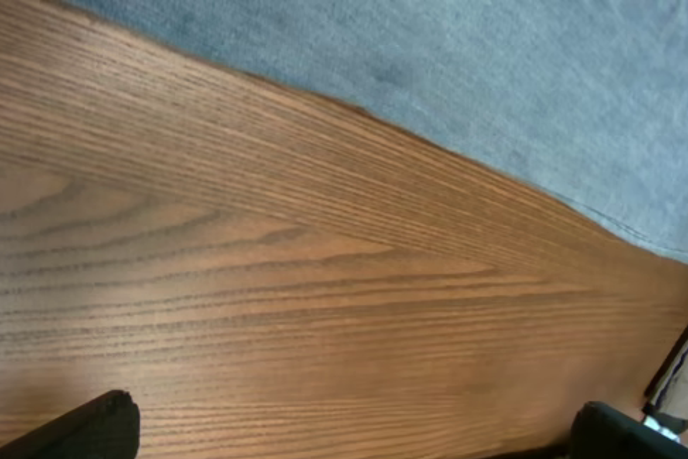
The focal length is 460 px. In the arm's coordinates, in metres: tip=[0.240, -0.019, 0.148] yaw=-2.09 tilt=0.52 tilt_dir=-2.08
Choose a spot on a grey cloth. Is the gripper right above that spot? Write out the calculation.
Grey cloth: pixel (579, 92)
Where the gripper would land: (190, 195)
Error right in the image: about 0.271 m
Error up in the image: about 0.037 m
Image right, in the arm's axes = (cos(yaw), sin(yaw)) = (cos(-2.09), sin(-2.09)) = (-0.496, -0.868)
Image up, in the arm's axes = (-sin(yaw), cos(yaw)) = (0.868, -0.496)
Move = error right * image right + error up * image up = 0.271 * (-0.496, -0.868) + 0.037 * (0.868, -0.496) = (-0.102, -0.254) m
Goal = tip + move = (0.240, -0.019) + (-0.102, -0.254) = (0.138, -0.273) m
Distance to move = sqrt((-0.102)^2 + (-0.254)^2) = 0.274 m
Lined up (within 0.02 m)? 0.274 >= 0.02, so no
